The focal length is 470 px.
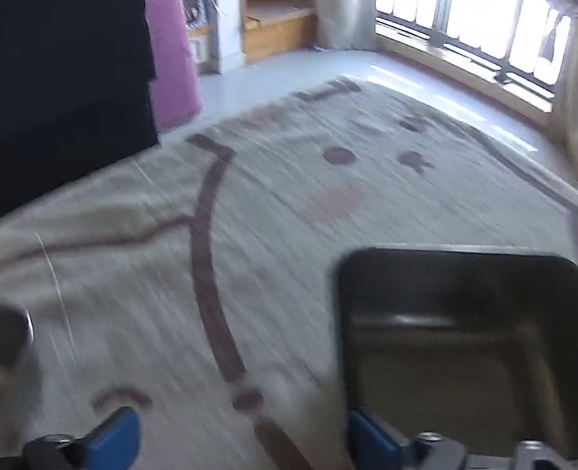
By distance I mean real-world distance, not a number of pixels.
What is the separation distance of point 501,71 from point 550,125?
38.9 centimetres

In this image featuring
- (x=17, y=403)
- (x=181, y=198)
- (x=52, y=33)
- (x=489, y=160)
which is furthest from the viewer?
(x=52, y=33)

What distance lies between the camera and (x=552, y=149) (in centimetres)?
188.7

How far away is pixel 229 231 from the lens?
0.28m

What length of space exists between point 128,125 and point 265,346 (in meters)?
0.67

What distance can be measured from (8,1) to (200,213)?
1.708ft

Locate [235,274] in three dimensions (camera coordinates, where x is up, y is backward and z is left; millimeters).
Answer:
(-21, -253, 29)

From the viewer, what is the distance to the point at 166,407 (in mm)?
195

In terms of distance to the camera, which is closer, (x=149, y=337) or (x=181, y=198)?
(x=149, y=337)

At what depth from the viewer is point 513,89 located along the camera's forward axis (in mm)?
2069

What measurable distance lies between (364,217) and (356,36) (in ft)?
7.90

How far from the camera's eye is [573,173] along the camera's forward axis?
176.7cm

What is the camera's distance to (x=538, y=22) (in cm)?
185.1

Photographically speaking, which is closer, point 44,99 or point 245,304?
point 245,304

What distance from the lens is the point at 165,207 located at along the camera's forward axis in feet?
0.95

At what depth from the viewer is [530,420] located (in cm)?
18.8

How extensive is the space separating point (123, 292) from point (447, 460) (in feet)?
0.65

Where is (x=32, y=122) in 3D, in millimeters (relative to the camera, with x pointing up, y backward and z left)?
(195, -657, 402)

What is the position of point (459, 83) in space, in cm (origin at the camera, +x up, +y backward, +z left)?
(81.1, -225.6, -89.6)

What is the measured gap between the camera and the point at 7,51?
560 millimetres

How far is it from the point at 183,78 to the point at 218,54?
46.6 cm

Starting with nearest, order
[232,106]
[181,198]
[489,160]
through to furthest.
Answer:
1. [181,198]
2. [489,160]
3. [232,106]
